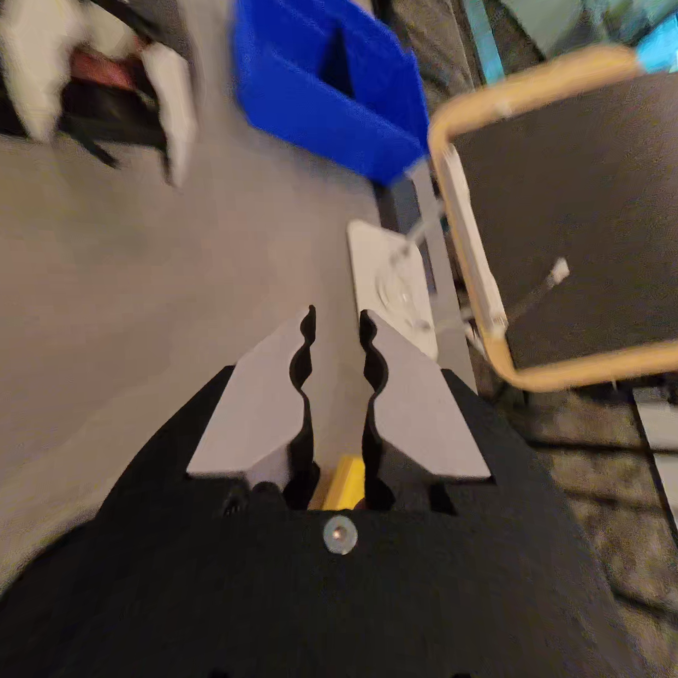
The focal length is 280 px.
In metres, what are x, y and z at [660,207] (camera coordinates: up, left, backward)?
(0.135, -0.331, -0.293)

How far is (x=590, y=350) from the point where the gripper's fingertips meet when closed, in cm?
29.7

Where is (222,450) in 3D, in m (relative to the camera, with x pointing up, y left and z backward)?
(-0.026, 0.028, -0.068)

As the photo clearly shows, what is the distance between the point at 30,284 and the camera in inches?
9.46

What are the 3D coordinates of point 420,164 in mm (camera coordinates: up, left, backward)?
(388, -180, -631)

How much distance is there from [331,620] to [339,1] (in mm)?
680

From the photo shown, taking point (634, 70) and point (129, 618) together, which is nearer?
point (129, 618)

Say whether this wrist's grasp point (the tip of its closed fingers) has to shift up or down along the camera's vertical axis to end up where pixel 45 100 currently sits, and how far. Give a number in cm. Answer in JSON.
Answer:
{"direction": "up", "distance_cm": 13.4}

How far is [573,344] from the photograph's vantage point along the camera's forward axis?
0.974 ft

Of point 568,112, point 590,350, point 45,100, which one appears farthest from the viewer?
point 568,112

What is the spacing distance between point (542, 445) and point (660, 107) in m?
1.83

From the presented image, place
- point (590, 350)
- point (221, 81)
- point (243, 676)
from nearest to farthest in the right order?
point (243, 676), point (590, 350), point (221, 81)

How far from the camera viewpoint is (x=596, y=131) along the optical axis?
0.31 meters

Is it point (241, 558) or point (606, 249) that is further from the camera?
point (606, 249)

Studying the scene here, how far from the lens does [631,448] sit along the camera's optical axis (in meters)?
1.38

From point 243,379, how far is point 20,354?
0.867 ft

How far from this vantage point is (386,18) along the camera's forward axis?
0.92m

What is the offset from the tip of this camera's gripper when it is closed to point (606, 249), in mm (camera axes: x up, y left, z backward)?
(79, -280, -146)

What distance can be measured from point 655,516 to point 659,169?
4.38 meters

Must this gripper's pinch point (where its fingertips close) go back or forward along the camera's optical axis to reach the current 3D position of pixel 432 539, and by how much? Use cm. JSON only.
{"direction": "back", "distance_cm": 10.3}

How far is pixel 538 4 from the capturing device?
374.1cm

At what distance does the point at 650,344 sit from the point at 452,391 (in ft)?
1.12

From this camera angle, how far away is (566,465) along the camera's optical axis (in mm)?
2188

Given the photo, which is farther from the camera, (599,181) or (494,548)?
(599,181)

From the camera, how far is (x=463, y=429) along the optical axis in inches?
2.91

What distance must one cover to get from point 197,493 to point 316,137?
0.50 metres

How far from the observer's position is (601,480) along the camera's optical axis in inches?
96.15
